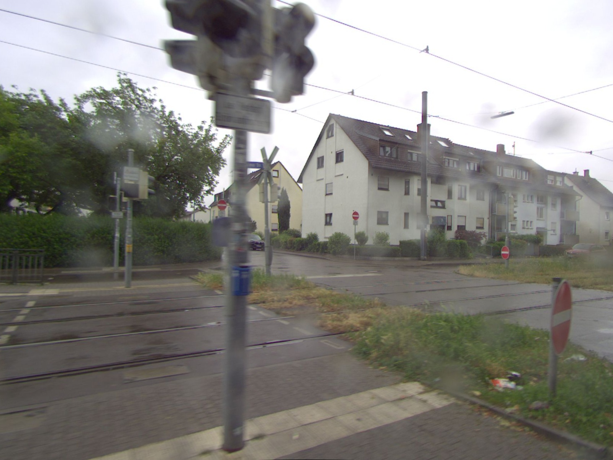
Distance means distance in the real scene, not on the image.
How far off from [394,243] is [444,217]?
10.8 metres

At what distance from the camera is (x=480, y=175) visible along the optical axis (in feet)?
121

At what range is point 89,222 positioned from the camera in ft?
52.9

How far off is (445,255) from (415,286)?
17713 mm

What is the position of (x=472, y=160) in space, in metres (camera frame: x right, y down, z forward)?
(16.72, -6.71, 37.77)

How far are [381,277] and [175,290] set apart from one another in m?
7.25

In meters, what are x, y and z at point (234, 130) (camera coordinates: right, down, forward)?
(-0.47, -0.63, 2.48)

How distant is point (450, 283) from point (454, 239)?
1729 cm

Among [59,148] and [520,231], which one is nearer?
[59,148]

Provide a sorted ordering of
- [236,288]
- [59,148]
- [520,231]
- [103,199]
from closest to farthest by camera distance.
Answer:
[236,288], [59,148], [103,199], [520,231]

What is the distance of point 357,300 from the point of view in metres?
8.69

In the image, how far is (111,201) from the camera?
15.3 m

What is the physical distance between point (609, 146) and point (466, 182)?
79.7 ft

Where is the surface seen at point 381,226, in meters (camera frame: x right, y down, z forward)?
(6.21, -0.27, 31.35)

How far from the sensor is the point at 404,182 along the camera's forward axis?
32557mm

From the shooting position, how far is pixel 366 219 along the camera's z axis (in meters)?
30.6

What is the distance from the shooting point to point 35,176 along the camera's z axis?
55.3 feet

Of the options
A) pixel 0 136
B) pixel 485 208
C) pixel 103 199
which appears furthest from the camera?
pixel 485 208

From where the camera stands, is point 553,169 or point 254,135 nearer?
point 254,135

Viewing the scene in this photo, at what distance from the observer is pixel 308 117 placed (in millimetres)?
2540

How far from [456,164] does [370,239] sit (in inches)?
504

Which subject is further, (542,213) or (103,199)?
(542,213)

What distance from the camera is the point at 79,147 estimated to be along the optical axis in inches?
664
